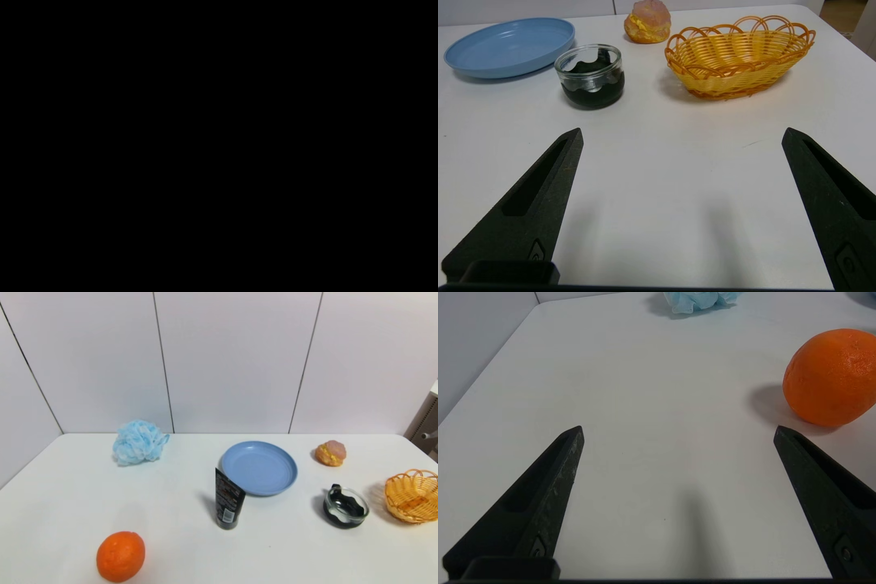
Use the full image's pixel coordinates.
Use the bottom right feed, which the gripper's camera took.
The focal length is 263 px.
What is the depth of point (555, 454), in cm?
10.1
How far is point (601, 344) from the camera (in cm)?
38.5
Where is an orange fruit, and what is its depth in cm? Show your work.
Position in the image: (836, 376)
Opposite edges: (804, 343), (869, 408)
Apparent span = √((869 - 804)² + (408 - 343)²) = 92 px
Physical span ≈ 6.9 cm
Distance from the camera = focal length · physical span / apparent span = 263 · 6.9 / 92 = 19.7 cm
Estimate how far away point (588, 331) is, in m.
0.424
